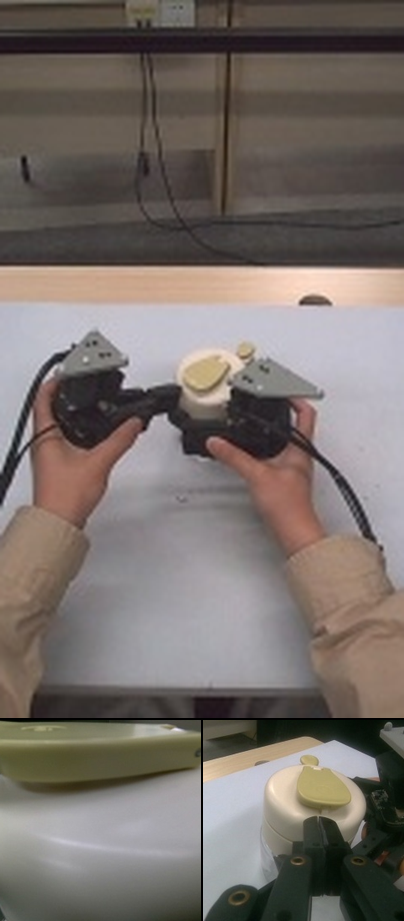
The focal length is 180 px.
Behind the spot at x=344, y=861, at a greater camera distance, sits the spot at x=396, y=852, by 41 millimeters.
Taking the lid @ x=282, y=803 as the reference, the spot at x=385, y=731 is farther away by 32 millimeters.
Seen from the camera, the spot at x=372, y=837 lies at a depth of 130 millimeters.
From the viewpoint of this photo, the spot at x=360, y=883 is 59 millimeters away.
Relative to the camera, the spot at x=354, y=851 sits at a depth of 106 millimeters.
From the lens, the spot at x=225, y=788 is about 300 millimeters away.
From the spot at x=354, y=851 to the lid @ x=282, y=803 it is 50 millimeters.
